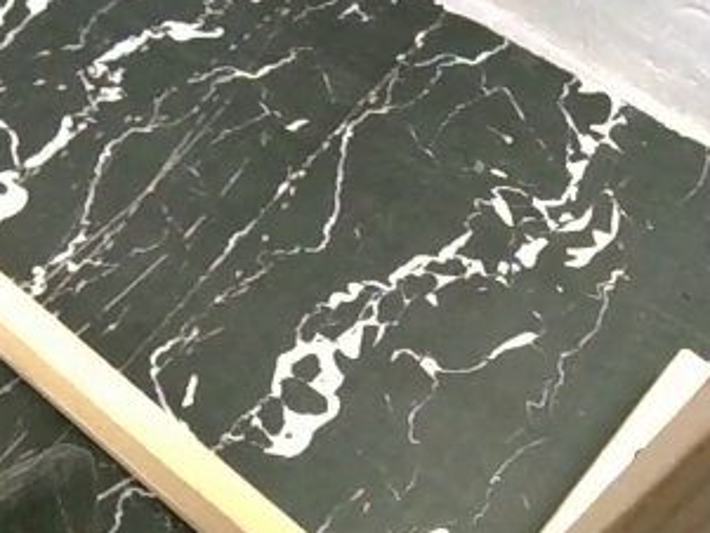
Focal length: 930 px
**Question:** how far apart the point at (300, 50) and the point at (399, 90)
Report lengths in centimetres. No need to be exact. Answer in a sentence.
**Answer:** The direct distance between the point at (300, 50) and the point at (399, 90) works out to 4 centimetres.

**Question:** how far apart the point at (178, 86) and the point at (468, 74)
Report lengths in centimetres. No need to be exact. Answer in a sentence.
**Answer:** The direct distance between the point at (178, 86) and the point at (468, 74) works out to 11 centimetres.

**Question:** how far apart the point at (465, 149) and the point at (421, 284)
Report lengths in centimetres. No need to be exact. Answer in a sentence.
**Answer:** The direct distance between the point at (465, 149) and the point at (421, 284) works out to 6 centimetres.

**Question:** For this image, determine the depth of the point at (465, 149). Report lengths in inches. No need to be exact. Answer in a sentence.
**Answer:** The depth of the point at (465, 149) is 14 inches.

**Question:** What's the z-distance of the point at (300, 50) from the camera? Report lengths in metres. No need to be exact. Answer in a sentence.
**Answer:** Seen from the camera, the point at (300, 50) lies at a depth of 0.38 metres.

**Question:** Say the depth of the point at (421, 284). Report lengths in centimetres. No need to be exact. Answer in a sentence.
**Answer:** The estimated depth of the point at (421, 284) from the camera is 32 centimetres.

